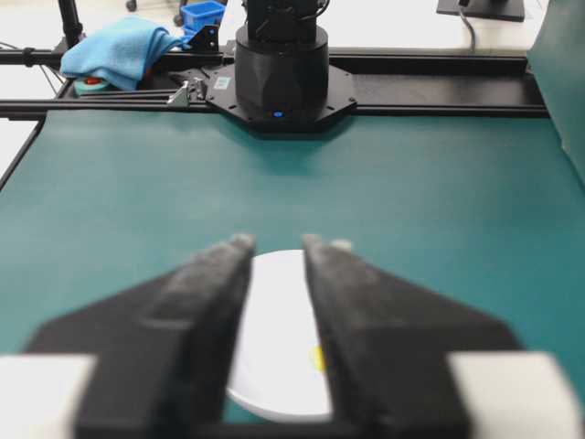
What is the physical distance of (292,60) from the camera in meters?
0.717

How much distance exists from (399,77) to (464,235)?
0.390 m

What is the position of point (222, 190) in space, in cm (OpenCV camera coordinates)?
(-7.4, -4.2, 66.6)

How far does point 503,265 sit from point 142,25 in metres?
0.598

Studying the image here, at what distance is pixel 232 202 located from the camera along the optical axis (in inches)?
25.48

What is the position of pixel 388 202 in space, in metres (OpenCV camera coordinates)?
(0.111, -0.028, 0.657)

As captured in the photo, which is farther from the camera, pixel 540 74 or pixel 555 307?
pixel 540 74

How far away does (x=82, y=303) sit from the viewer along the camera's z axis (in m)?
0.521

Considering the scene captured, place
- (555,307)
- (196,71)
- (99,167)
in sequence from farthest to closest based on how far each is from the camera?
1. (196,71)
2. (99,167)
3. (555,307)

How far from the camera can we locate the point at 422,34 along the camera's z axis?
1.025m

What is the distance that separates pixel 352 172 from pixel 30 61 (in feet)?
1.763

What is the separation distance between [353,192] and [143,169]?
245mm

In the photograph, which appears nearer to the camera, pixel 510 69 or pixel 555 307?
pixel 555 307

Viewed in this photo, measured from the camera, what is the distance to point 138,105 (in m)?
0.806

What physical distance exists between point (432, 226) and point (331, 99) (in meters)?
0.254

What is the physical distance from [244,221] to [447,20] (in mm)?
683

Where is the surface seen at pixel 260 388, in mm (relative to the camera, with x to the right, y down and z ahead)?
(-21, 117, 435)

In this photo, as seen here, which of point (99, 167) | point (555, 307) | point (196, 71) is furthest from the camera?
point (196, 71)

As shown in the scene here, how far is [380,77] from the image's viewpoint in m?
0.918

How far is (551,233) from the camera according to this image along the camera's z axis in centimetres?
62.2

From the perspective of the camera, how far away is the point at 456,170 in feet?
2.344

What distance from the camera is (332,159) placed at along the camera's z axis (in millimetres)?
725

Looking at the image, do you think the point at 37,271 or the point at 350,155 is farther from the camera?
the point at 350,155
